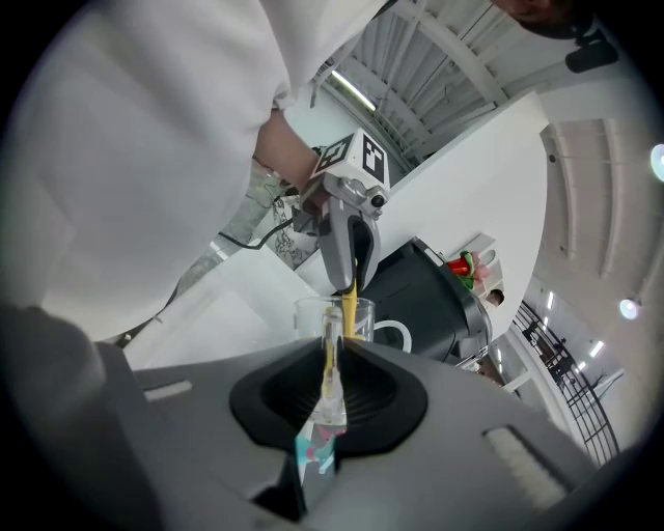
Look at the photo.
What's the camera depth reading for the spot at (410, 164)?
A. 701 centimetres
B. 323 centimetres
B
How far back from the lens is the spot at (468, 290)?
A. 11 centimetres
B. 41 centimetres
C. 21 centimetres
B
is the spot at (393, 173) further away than 800 centimetres from cam
A. Yes
B. No
B
